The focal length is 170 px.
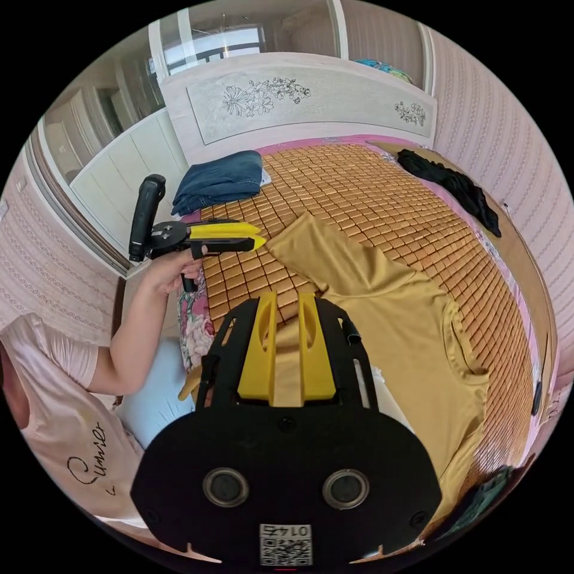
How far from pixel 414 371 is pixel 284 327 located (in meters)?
0.250

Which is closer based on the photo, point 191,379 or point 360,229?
point 191,379

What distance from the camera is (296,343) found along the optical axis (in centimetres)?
27.0

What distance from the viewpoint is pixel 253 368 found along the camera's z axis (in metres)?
0.067

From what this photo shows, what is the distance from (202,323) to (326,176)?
585 mm

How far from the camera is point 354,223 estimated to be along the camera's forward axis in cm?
38.3

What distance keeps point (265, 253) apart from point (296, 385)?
10.42 inches

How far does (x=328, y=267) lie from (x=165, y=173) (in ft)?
3.554

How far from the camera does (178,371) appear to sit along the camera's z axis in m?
0.309

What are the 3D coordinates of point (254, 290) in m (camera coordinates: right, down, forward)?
(-0.064, -0.003, 0.321)

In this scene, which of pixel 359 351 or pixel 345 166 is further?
pixel 345 166

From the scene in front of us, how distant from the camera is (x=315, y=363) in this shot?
6.9 centimetres

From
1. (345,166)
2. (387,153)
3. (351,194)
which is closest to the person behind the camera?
(351,194)

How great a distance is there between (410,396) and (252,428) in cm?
31.2

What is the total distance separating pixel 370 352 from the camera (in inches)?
9.89

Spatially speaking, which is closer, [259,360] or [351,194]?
[259,360]

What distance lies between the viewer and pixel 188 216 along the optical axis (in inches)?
18.42

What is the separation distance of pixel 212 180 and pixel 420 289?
1.978 feet

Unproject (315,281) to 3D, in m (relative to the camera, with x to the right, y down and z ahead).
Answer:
(0.053, -0.020, 0.316)

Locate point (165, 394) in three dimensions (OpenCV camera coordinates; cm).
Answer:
(-28.9, 24.2, 29.3)

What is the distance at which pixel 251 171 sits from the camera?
41.8 cm

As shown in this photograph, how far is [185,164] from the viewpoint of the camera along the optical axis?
0.690m

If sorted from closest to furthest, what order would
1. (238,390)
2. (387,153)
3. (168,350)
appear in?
(238,390) → (168,350) → (387,153)
